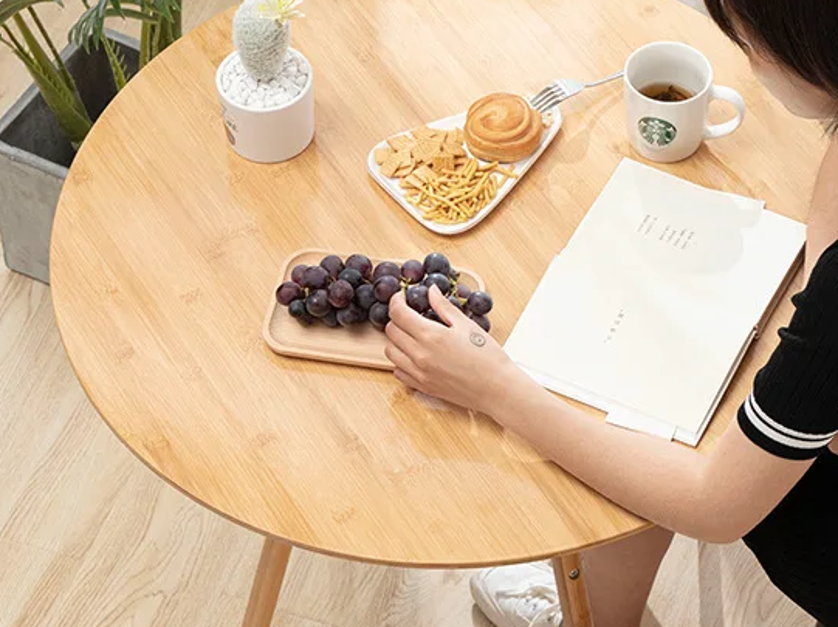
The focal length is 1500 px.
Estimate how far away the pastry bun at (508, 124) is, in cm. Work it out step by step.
Edge pixels: (462, 128), (545, 128)
Actual size ≈ 8.5 cm
Size in pixels = 545 − 462 = 83 px
Depth = focal length × actual size ÷ size in pixels = 1500 × 8.5 ÷ 83 = 153.6 cm
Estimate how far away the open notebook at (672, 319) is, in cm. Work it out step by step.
Edge pixels: (744, 196), (614, 425)
Actual size ≈ 25.4 cm
Size in pixels = √((744 − 614)² + (425 − 196)²) = 263 px
Depth = focal length × actual size ÷ size in pixels = 1500 × 25.4 ÷ 263 = 144.9 cm
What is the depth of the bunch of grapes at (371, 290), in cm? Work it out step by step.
Edge pixels: (275, 295), (490, 297)
Actual size ≈ 20.2 cm
Size in pixels = √((490 − 275)² + (297 − 295)²) = 215 px
Depth = focal length × actual size ÷ size in pixels = 1500 × 20.2 ÷ 215 = 140.9 cm
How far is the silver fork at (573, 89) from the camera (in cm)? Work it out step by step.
Edge pixels: (536, 111), (622, 70)
Actual size ≈ 10.1 cm
Size in pixels = √((622 − 536)² + (111 − 70)²) = 95 px
Depth = focal length × actual size ÷ size in pixels = 1500 × 10.1 ÷ 95 = 159.5 cm
